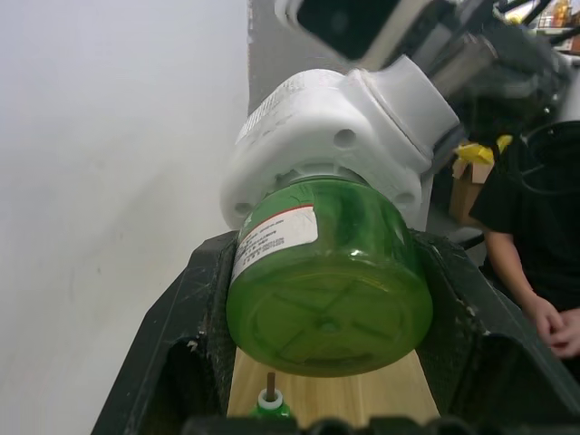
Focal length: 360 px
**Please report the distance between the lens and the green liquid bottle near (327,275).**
~69 mm.

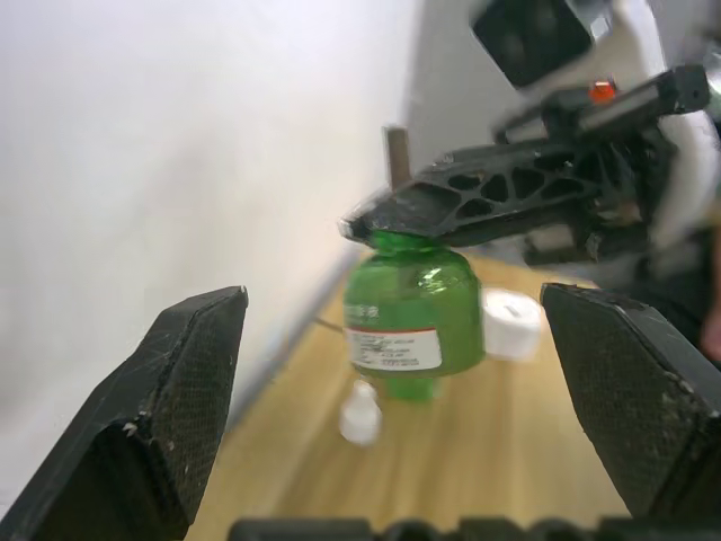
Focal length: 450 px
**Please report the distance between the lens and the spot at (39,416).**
~166 mm.

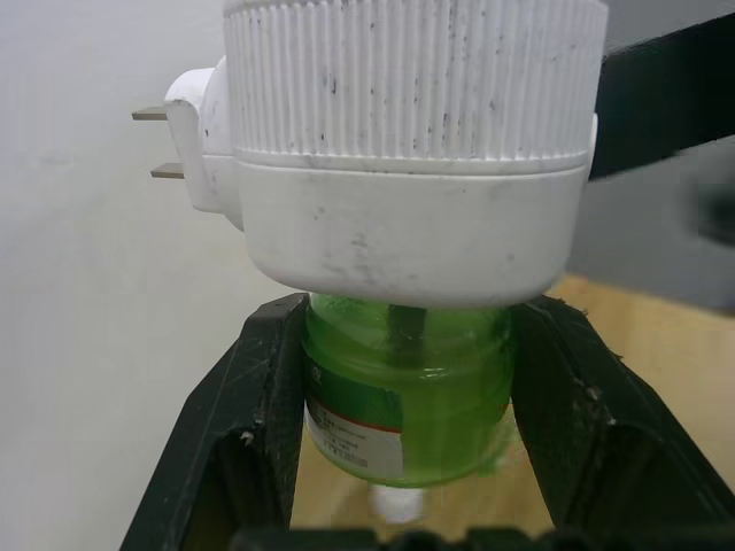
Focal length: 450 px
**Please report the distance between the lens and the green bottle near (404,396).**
~73 mm.

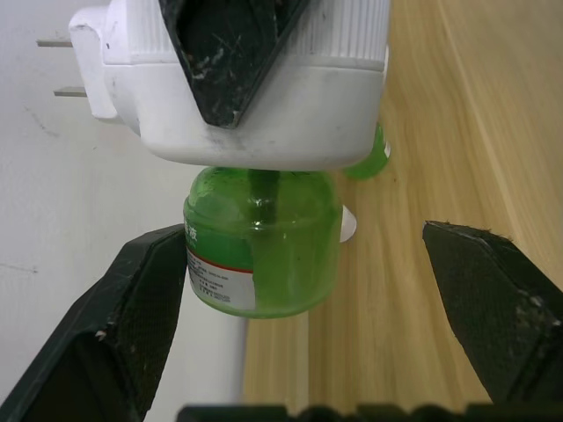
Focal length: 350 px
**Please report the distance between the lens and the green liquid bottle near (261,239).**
~86 mm.

